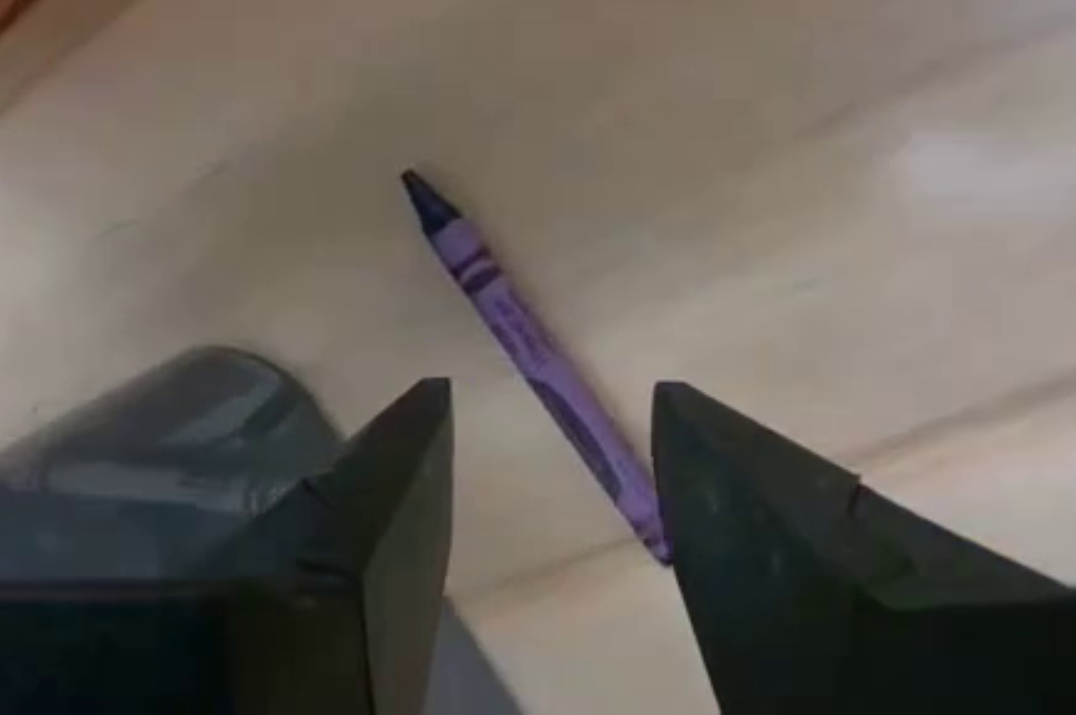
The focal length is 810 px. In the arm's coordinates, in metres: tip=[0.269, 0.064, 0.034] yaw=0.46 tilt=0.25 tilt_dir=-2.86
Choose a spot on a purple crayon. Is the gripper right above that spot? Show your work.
Purple crayon: pixel (570, 403)
Where the gripper would land: (595, 306)
Error right in the picture ≈ -0.004 m
Error up in the picture ≈ -0.019 m
Picture right, in the arm's axes = (cos(yaw), sin(yaw)) = (cos(0.46), sin(0.46)) = (0.896, 0.444)
Picture up, in the arm's axes = (-sin(yaw), cos(yaw)) = (-0.444, 0.896)
Move = error right × picture right + error up × picture up = -0.004 × (0.896, 0.444) + (-0.019) × (-0.444, 0.896) = (0.005, -0.019) m
Goal = tip + move = (0.269, 0.064) + (0.005, -0.019) = (0.274, 0.045) m
Distance to move = √(0.005² + (-0.019)²) = 0.01965 m
Lined up (within 0.02 m)? 0.01965 < 0.02, so yes
